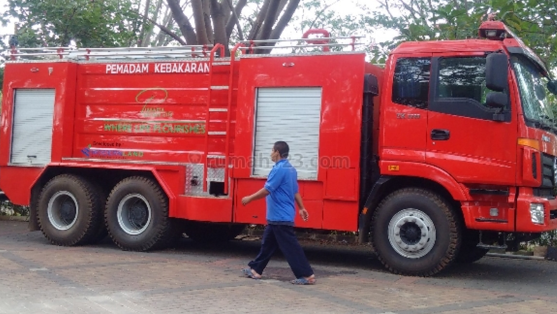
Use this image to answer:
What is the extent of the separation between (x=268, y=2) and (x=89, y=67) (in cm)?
428

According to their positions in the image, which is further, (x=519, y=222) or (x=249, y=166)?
(x=249, y=166)

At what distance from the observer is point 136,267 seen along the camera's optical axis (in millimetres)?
8733

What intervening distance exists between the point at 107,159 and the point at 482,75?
575cm

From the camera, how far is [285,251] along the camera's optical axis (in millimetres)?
7728

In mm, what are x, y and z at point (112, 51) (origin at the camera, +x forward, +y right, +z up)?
(10761, -2616, 1662)

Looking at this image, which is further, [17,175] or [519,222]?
[17,175]

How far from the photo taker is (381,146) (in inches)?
342

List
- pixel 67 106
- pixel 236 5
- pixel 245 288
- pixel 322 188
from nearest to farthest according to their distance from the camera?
pixel 245 288 → pixel 322 188 → pixel 67 106 → pixel 236 5

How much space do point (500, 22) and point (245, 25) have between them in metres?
15.1

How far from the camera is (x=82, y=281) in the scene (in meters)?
7.59

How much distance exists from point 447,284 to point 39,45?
1141cm

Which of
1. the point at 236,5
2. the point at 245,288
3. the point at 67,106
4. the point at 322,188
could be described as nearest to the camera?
the point at 245,288

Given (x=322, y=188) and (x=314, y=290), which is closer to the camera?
(x=314, y=290)

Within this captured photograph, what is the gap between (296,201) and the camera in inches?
313

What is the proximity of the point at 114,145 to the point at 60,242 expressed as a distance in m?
1.79

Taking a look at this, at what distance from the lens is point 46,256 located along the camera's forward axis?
9494mm

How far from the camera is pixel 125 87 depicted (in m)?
10.6

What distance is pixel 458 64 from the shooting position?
27.5 ft

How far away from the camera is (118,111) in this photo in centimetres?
1064

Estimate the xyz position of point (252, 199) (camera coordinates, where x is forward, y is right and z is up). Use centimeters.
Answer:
(763, -29, -47)

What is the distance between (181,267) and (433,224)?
321 centimetres

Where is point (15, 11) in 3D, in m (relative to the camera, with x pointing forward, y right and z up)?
(15.67, -6.05, 3.35)
